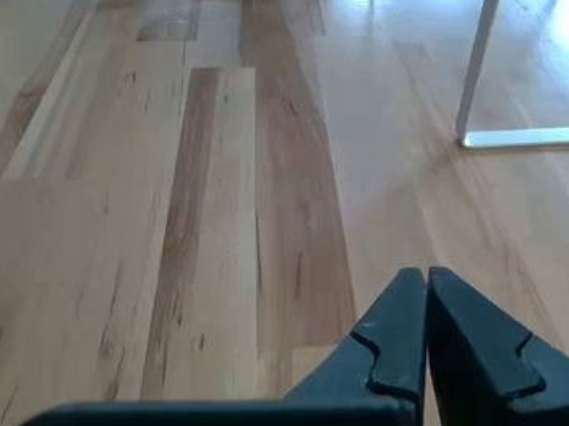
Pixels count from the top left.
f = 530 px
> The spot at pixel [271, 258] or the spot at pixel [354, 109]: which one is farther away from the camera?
The spot at pixel [354, 109].
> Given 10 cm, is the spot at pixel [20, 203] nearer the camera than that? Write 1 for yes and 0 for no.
0
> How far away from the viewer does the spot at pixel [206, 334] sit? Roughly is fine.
Approximately 23 cm.
